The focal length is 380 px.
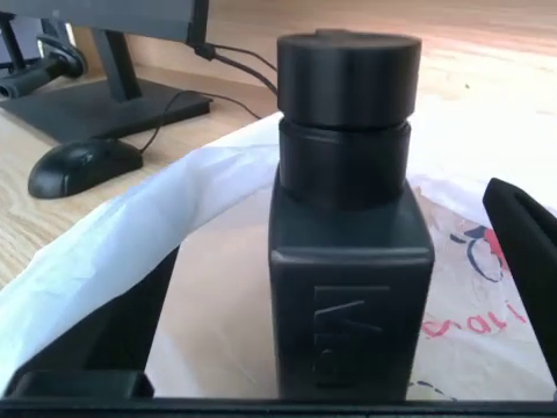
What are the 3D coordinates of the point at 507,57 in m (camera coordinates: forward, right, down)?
(0.339, 0.218, -0.144)

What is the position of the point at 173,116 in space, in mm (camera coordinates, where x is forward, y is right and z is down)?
(405, -109, -97)

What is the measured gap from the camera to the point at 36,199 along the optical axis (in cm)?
27.8

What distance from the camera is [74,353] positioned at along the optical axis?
7.1 cm

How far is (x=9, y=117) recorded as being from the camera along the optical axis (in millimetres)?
435

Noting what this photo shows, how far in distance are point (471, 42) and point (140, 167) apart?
33.1 cm

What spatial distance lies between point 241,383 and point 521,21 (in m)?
0.372

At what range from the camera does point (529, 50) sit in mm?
324

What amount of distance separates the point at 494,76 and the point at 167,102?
0.342 meters

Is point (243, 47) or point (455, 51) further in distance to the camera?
point (243, 47)

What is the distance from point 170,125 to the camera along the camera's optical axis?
1.332ft

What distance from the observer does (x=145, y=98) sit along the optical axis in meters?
0.450

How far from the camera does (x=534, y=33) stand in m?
0.316

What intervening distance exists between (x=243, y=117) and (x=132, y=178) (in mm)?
152

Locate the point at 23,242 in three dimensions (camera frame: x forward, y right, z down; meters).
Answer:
(0.238, -0.151, 0.020)

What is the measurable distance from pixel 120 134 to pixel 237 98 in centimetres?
14.9

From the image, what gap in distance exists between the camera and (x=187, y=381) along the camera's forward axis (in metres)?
0.160

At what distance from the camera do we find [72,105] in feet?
1.477

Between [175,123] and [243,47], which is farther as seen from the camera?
[243,47]

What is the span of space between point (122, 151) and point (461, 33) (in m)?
0.333
